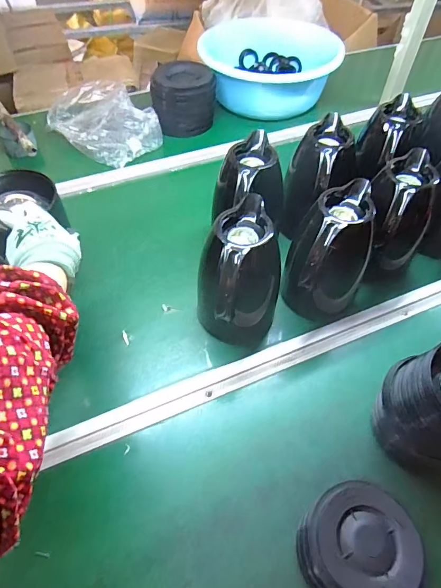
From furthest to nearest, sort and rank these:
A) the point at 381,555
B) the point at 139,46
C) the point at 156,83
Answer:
the point at 139,46 > the point at 156,83 > the point at 381,555

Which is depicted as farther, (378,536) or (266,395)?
(266,395)

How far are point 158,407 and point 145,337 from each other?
0.12m

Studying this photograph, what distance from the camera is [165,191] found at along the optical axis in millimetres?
945

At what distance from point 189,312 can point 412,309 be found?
385 millimetres

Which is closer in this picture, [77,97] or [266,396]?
[266,396]

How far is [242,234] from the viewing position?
53.6 cm

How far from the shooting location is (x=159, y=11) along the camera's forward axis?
7.577 ft

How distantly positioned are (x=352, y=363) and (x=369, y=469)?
0.16 meters

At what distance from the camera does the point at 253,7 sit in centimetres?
158.0

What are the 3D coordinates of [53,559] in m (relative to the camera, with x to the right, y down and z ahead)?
(-0.193, 0.306, 0.453)

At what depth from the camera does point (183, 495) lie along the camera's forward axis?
1.634 ft

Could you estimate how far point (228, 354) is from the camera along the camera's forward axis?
0.63 meters

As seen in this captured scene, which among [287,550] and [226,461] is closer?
[287,550]

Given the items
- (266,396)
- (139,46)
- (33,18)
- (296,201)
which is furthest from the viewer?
(139,46)

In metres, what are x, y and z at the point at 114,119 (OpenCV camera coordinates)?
(-0.248, -0.409, 0.917)

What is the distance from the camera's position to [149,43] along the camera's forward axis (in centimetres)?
232.1

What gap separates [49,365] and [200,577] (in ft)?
1.03

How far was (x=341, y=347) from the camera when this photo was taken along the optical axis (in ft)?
2.12

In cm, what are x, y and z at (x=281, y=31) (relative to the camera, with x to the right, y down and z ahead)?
(19.1, -83.0, 123.9)

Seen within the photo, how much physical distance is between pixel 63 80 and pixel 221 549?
1524mm

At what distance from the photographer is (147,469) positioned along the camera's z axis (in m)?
0.52

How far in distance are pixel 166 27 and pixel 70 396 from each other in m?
2.56
